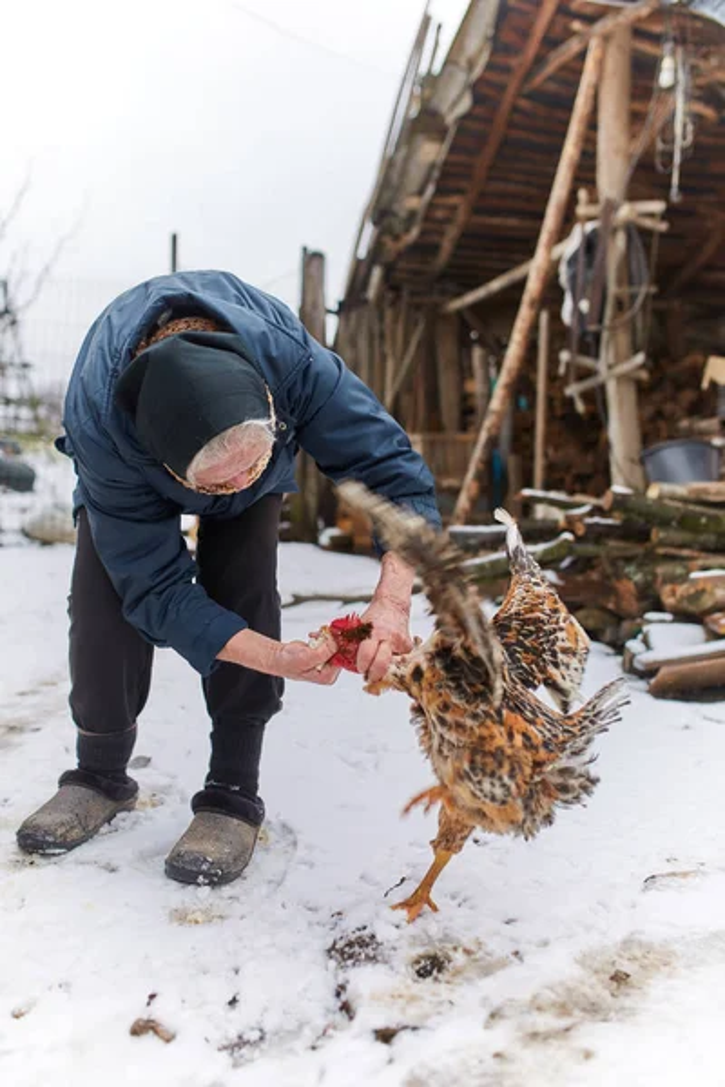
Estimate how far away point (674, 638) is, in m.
3.553
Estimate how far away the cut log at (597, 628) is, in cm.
416.4
